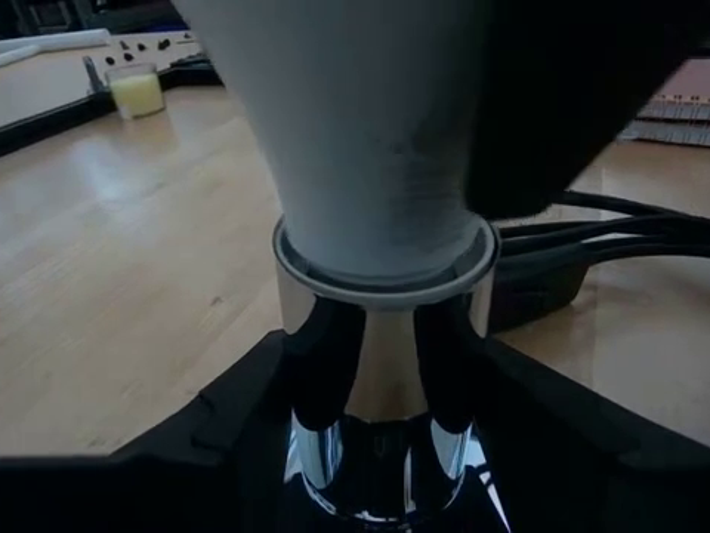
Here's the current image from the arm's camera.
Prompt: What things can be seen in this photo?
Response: Black gripper fingers, a shiny cylinder, a pale tapered object, black cables, a small glass with pale yellow contents, a wooden tabletop

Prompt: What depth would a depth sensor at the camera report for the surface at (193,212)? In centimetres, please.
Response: 27.7 cm.

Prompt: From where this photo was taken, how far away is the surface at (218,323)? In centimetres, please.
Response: 19.0 cm.

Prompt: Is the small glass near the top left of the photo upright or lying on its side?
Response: Upright

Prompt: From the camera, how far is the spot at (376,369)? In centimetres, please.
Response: 8.4 cm.

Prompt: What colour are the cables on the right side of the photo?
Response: The cables are black.

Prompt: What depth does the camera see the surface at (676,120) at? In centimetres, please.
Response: 29.4 cm.

